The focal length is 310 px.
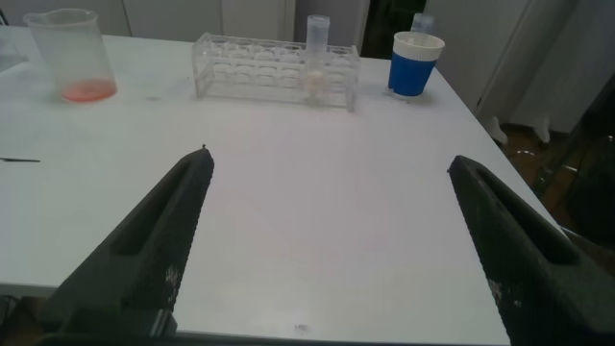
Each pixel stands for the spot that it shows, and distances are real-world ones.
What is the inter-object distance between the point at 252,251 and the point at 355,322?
0.101m

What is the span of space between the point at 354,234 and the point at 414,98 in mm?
325

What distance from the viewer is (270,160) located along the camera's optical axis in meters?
0.367

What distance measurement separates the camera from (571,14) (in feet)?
4.897

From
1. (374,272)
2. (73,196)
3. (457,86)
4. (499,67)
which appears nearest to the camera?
(374,272)

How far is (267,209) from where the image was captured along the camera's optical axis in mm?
308

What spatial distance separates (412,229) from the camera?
30.3 centimetres

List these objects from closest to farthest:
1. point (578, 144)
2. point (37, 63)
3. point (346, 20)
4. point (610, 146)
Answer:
1. point (37, 63)
2. point (578, 144)
3. point (346, 20)
4. point (610, 146)

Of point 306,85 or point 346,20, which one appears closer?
point 306,85

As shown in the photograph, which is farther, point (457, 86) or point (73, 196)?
point (457, 86)

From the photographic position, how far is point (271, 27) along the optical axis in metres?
1.055

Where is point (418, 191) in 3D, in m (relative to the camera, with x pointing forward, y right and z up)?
(0.346, 0.126, -0.017)

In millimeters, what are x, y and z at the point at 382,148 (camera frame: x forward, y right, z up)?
(404, 100, 36)

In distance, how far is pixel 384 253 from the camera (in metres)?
0.279

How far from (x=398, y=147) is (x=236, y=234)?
24.0cm

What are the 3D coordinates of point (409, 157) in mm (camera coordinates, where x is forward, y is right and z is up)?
(396, 133, 24)

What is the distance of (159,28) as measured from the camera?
131.6cm

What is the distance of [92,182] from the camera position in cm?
31.7

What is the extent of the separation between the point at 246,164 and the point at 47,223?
7.50 inches

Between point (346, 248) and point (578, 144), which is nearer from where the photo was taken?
point (346, 248)

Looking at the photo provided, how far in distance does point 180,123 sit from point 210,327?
0.921ft

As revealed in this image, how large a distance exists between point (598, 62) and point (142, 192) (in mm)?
2152

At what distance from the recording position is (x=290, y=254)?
27.0 centimetres
